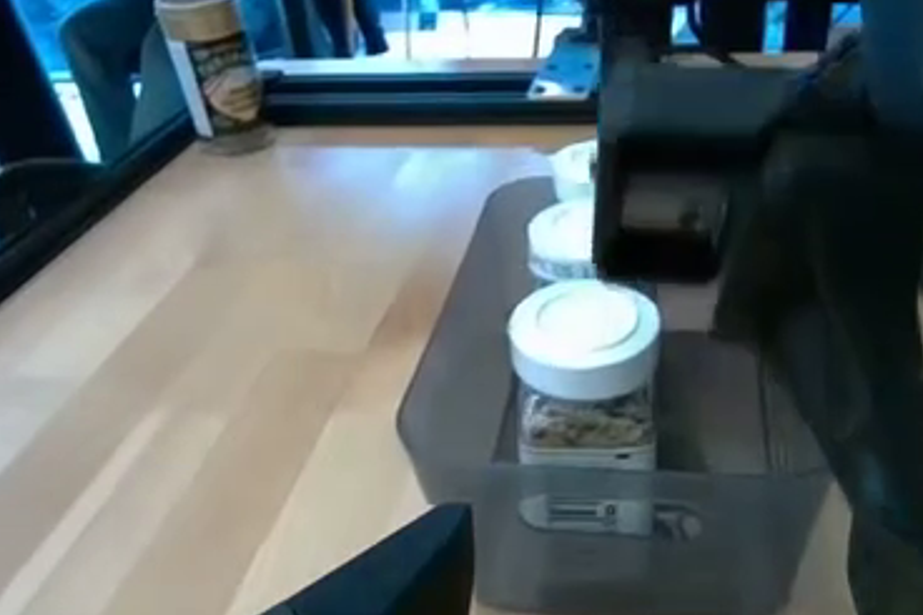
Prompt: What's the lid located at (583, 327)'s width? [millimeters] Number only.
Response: 42

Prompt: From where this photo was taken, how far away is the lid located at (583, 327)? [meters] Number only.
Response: 0.237

